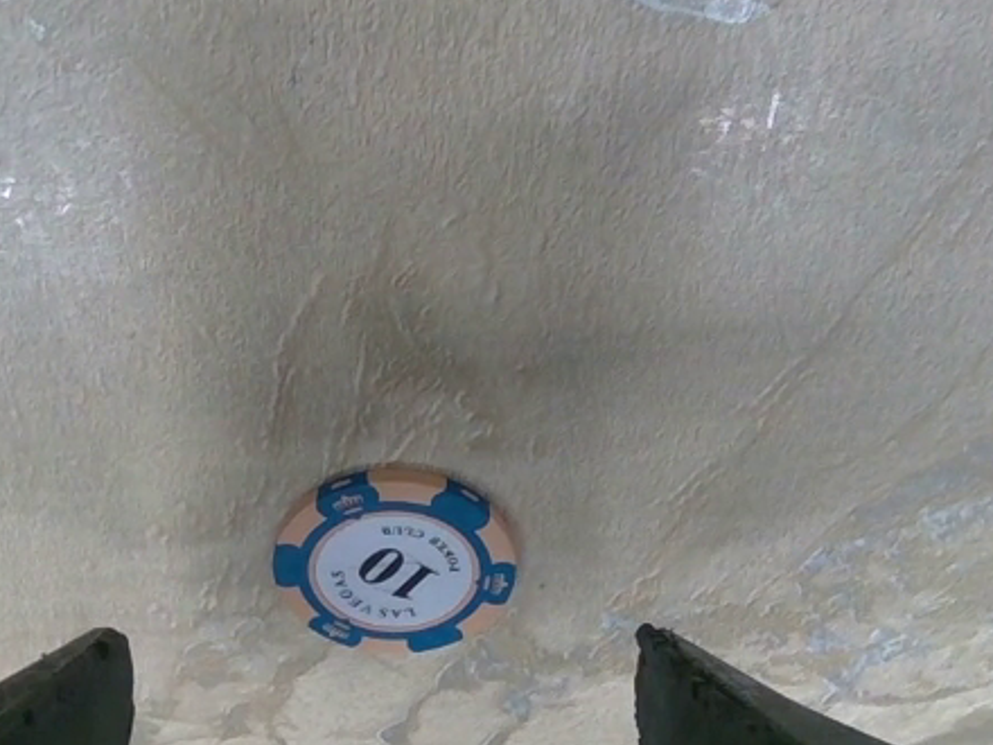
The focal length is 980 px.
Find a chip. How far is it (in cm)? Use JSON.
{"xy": [393, 558], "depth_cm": 16.0}
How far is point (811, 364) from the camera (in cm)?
13.7
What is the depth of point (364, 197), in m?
0.123
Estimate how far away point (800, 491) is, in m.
0.152
